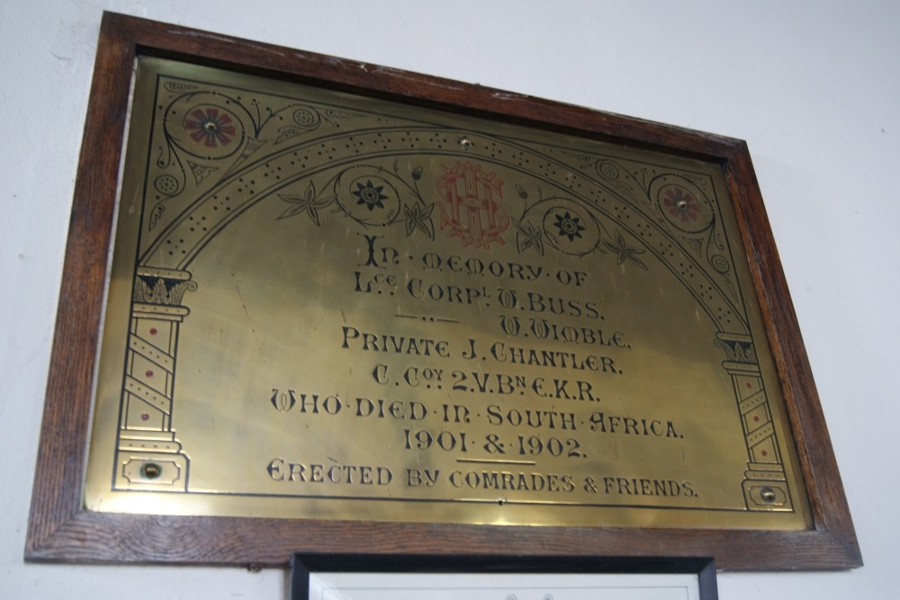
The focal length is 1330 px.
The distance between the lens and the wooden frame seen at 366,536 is 128.6 centimetres.
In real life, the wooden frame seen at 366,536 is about 80.0 centimetres long.
